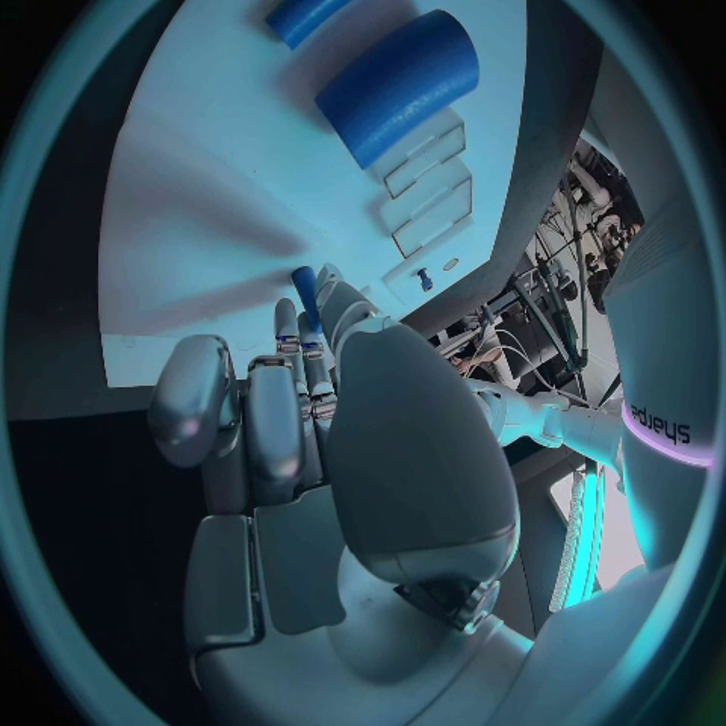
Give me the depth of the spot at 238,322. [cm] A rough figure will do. 17cm
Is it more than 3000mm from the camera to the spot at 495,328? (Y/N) N
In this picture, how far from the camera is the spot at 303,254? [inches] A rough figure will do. 5in
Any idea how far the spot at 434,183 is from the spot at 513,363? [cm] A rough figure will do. 153cm
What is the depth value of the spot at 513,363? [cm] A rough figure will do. 120cm
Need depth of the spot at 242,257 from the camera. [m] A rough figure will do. 0.11m
